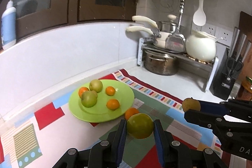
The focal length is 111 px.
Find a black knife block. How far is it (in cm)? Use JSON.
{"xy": [230, 73], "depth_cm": 34.8}
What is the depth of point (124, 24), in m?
0.446
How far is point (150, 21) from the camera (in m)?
0.433
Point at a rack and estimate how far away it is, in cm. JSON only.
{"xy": [177, 56], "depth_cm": 46.4}
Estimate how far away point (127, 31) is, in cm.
48.4
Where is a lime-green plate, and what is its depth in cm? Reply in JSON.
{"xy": [123, 96], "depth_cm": 37.5}
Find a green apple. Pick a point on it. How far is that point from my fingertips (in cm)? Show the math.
Where the fingertips would meet: pixel (139, 123), depth ≈ 13.1 cm
Green apple: pixel (140, 126), depth ≈ 10.9 cm
Ahead = object depth - fingertip depth = 10.9 - 13.1 = -2.2 cm
Right of the fingertips ≈ 0.1 cm
Down from the fingertips ≈ -0.2 cm
Distance = √(ahead² + right² + down²) = √((-2.2)² + 0.1² + (-0.2)²) = 2.2 cm
